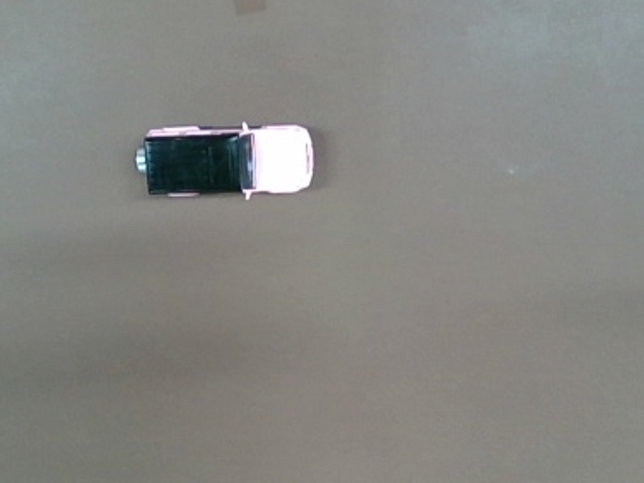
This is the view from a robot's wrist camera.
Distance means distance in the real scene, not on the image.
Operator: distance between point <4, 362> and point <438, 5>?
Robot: ~45.1 cm
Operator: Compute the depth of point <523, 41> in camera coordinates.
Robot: ~49.1 cm
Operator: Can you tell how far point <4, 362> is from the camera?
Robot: ~54.8 cm
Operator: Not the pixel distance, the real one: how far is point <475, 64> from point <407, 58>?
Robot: ~5.0 cm
